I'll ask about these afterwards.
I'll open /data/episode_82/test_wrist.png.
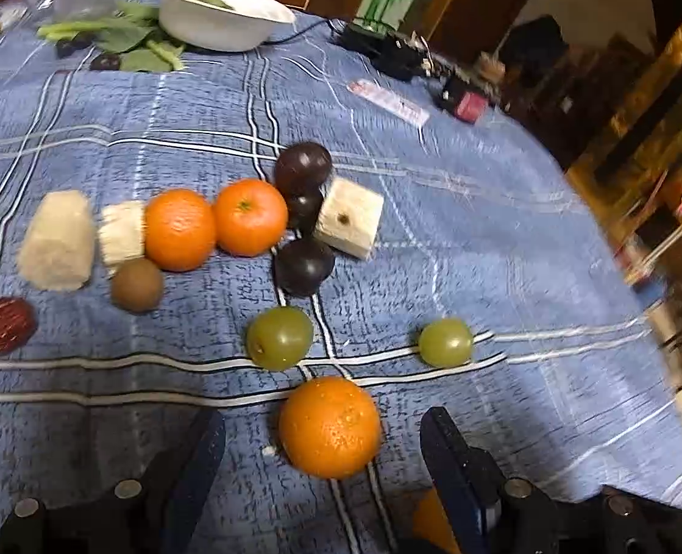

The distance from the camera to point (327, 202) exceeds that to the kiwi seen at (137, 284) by 46 millimeters.
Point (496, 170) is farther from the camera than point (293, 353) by 218 millimeters.
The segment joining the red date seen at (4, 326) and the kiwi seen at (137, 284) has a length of 58 millimeters.
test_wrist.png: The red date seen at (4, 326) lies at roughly 95 millimeters from the camera.
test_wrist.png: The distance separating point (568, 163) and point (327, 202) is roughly 2569 millimeters.
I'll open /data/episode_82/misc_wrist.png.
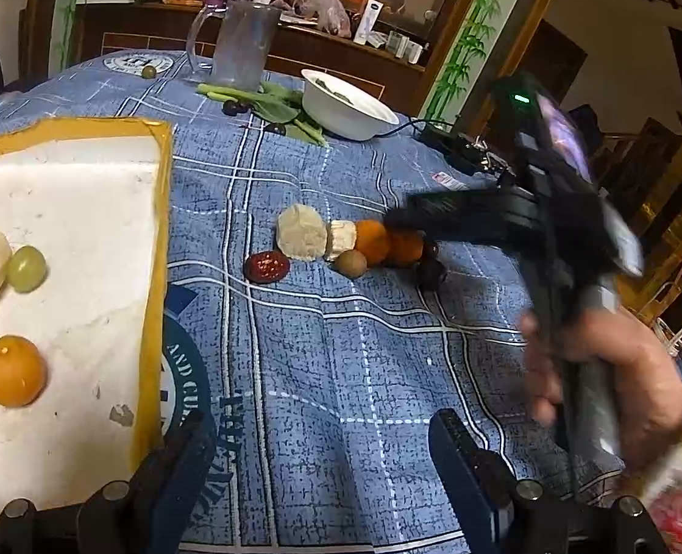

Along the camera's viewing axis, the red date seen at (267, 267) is 229 millimeters out.
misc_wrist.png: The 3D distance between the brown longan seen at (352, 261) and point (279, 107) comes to 306 millimeters.
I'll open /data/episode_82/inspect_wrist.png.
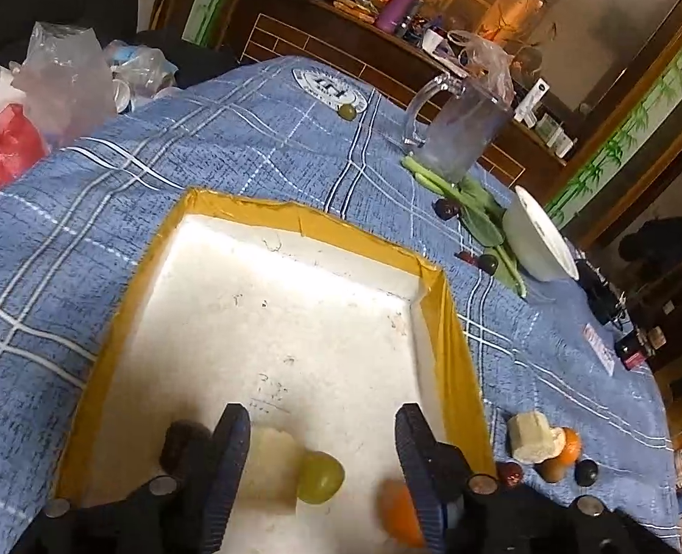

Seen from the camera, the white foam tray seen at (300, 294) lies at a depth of 245 millimeters.
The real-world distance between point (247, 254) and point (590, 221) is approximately 1395 millimeters.
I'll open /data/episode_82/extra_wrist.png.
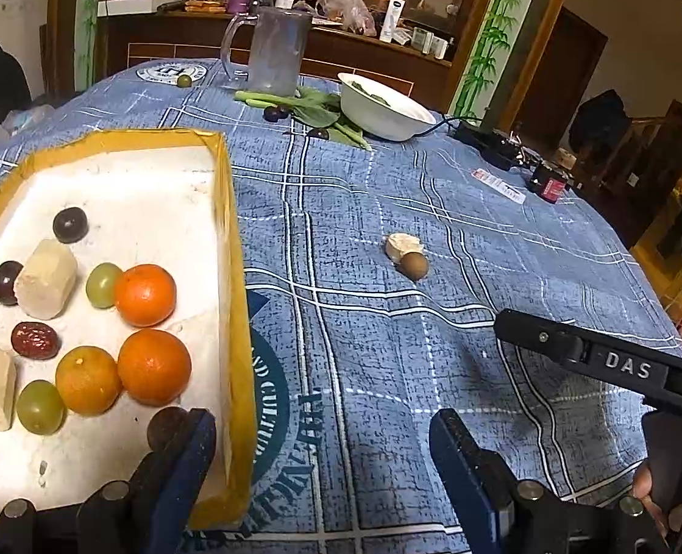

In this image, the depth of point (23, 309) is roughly 161 millimeters.
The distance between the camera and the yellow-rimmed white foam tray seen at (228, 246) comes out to 192 millimeters.
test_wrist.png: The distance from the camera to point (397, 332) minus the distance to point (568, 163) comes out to -1915 millimeters.
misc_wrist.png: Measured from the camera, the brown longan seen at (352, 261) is 260 millimeters away.
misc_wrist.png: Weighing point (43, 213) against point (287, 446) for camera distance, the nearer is point (287, 446).
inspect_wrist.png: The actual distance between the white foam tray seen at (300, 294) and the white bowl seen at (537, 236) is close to 318 millimeters.
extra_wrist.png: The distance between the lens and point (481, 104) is 1294 millimeters.
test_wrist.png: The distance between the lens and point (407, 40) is 390 millimeters.
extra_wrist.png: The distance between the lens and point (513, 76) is 1140 millimeters.
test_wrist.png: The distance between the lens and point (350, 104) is 320 millimeters.
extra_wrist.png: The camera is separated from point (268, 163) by 357 millimeters.
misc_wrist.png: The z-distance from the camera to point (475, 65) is 1201 millimeters.
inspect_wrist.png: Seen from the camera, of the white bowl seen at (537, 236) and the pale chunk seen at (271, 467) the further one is the white bowl.
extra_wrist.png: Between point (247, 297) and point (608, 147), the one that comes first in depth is point (247, 297).
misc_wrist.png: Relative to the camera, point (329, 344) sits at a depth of 215 millimeters.
